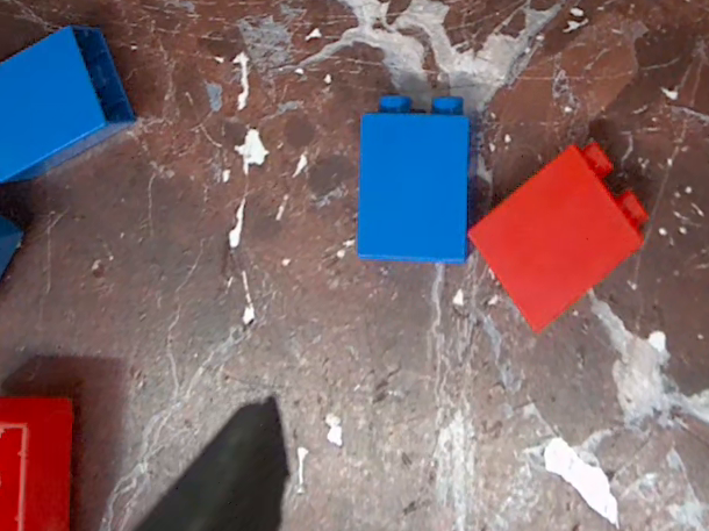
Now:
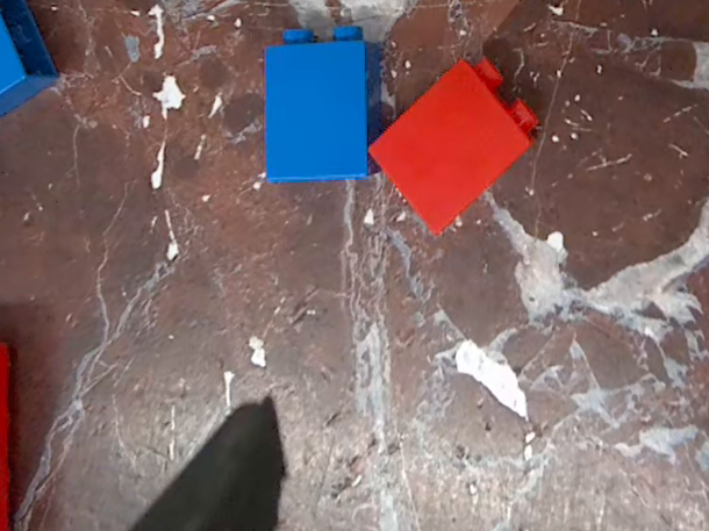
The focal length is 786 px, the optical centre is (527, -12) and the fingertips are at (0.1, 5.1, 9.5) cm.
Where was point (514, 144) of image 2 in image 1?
[623, 240]
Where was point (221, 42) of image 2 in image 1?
[309, 98]
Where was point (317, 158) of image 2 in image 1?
[416, 240]
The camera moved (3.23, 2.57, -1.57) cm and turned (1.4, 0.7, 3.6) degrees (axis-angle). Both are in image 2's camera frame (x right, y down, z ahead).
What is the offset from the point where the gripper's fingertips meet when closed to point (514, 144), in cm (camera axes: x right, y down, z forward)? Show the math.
Match in image 1: (623, 240)
Lens distortion: small
Corrected for the turn = (623, 240) rotated by (-1.4, -0.7, -3.6) degrees = (630, 255)
Shift in x = 630 - 514 = 116 px
Pixels from centre = 630 - 527 = 103 px
Depth = (focal length × move right - pixels from centre × move ahead) / shift = (786 × 3.23 - 103 × (-1.57)) / 116 = (2538.78 - (-161.71)) / 116 = 2700.49 / 116 = 23.3 cm
Right of the camera ≈ -0.4 cm
Down from the camera ≈ 4.3 cm
Offset = (right, down, depth) - fingertips = (-0.4, 4.3, 23.3) - (0.1, 5.1, 9.5) = (-0.5, -0.8, 13.8) cm
If I closed now, would that point be between the fingertips? no
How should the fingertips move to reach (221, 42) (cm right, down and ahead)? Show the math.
Match in image 1: (309, 98)
Lens distortion: small
Corrected for the turn = (309, 98) rotated by (-1.4, -0.7, -3.6) degrees = (306, 132)
Shift in y = 132 - 42 = 90 px
Pixels from centre = 132 - (-12) = 144 px
Depth = (focal length × move down - pixels from centre × move ahead) / shift = (786 × 2.57 - 144 × (-1.57)) / 90 = (2020.02 - (-226.08)) / 90 = 2246.1 / 90 = 25.0 cm
Right of the camera = (x - centre x) × depth / focal length = (221 - 527) × 25.0 / 786 = -9.7 cm
Down from the camera = (y - centre y) × depth / focal length = (42 - (-12)) × 25.0 / 786 = 1.7 cm
Offset = (right, down, depth) - fingertips = (-9.7, 1.7, 25.0) - (0.1, 5.1, 9.5) = (-9.8, -3.4, 15.5) cm
If I closed now, would that point be between the fingertips? no
